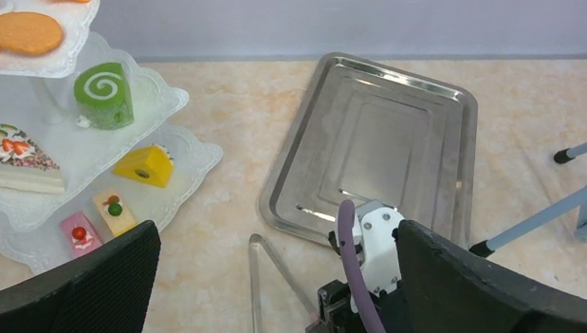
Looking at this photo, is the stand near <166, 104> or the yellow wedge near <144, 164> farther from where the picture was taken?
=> yellow wedge
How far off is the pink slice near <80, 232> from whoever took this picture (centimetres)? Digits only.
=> 41.4
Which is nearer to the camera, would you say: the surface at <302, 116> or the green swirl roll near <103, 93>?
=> green swirl roll near <103, 93>
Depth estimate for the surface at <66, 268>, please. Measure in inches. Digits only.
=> 3.8
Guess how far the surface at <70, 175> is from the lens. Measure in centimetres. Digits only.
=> 35.8
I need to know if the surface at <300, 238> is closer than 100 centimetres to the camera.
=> Yes
